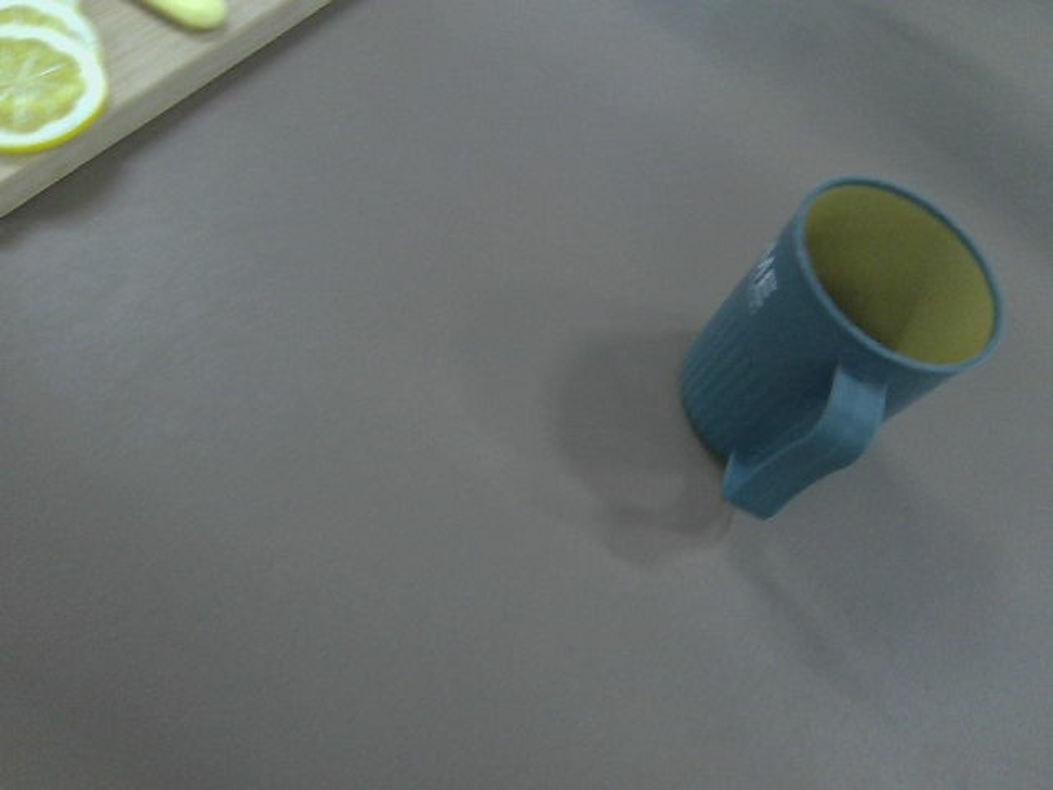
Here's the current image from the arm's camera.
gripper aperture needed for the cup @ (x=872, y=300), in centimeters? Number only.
7.2
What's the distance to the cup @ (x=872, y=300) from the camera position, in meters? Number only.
0.315
